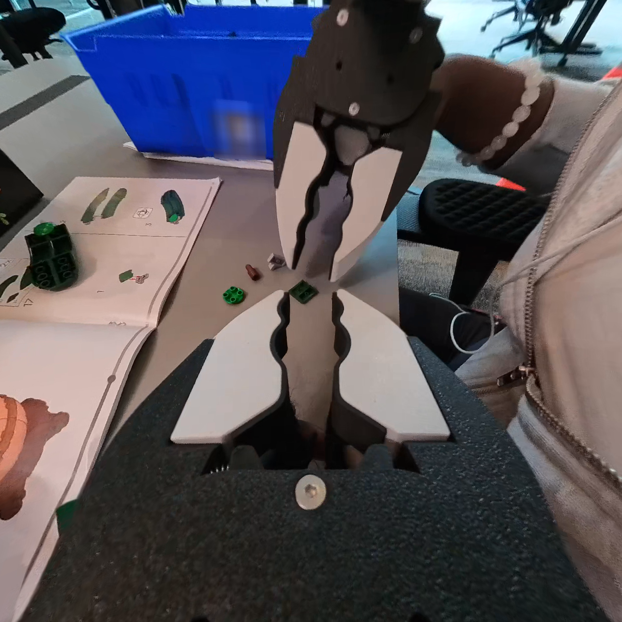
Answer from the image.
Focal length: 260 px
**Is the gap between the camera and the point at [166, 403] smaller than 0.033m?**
No.

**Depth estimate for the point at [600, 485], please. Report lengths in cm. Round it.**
11cm.

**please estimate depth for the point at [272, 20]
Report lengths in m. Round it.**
0.33m.

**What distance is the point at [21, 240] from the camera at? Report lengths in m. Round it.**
0.25m.

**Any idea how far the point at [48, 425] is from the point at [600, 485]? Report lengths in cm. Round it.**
28cm.

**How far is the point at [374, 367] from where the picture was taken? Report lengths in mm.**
82mm.

